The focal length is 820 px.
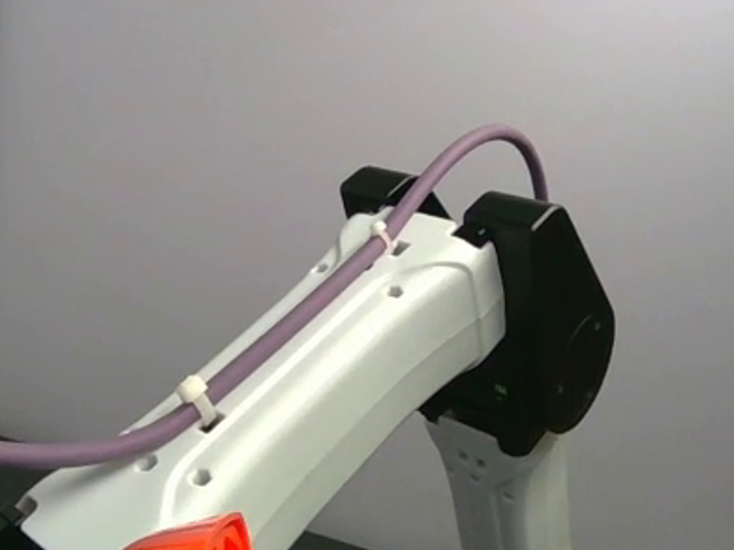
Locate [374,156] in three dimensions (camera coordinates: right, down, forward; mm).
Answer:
(7, -123, 866)

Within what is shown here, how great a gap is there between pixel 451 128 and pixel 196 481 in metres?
0.660

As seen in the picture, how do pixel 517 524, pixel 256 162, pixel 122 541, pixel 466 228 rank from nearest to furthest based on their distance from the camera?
pixel 122 541, pixel 466 228, pixel 517 524, pixel 256 162

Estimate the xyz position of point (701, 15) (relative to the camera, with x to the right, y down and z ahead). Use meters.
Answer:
(0.306, -0.237, 0.770)

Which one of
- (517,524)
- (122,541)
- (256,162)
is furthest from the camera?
(256,162)

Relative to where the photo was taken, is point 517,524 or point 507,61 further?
point 507,61

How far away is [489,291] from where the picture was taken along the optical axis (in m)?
0.299

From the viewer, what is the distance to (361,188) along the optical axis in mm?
333

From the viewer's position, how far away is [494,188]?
2.741 feet

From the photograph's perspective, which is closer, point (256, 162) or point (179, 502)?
point (179, 502)

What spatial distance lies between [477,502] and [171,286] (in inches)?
24.26

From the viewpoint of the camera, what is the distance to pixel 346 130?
34.28 inches

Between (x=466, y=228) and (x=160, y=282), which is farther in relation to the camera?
(x=160, y=282)

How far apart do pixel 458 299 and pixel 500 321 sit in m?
0.029

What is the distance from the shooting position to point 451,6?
2.719 feet

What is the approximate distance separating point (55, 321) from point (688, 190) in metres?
0.733

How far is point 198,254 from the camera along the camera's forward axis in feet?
3.061

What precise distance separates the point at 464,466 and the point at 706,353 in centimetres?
49.3

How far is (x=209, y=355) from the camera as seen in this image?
3.092 feet

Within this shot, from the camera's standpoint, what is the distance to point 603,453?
83.8 cm

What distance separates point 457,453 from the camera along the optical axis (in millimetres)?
391

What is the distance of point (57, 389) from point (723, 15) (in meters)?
0.842

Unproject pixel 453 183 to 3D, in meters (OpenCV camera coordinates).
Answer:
(0.087, -0.093, 0.846)
